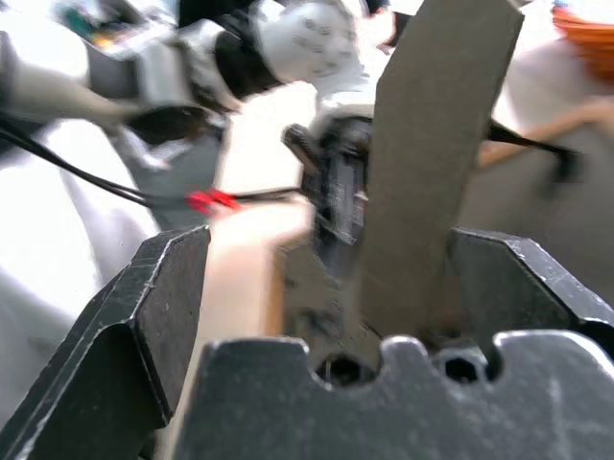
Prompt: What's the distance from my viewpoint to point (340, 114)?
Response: About 21.1 cm

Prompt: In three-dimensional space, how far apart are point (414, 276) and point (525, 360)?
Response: About 7.3 cm

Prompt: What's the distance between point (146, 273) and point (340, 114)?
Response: About 16.6 cm

